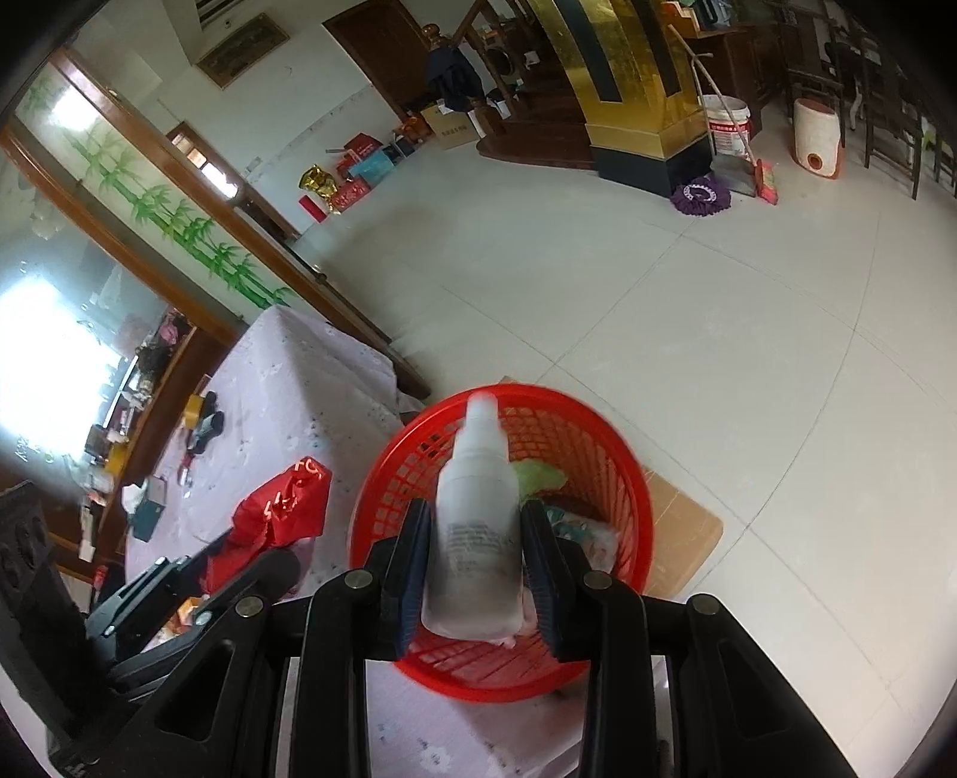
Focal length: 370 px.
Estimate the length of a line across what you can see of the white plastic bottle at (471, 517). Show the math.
True size ≈ 2.6 cm
Opposite edges: (434, 517), (518, 517)
Apparent size = 518 - 434 = 84 px
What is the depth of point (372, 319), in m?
1.92
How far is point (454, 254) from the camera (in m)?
1.83
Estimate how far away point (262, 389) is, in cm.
50.9
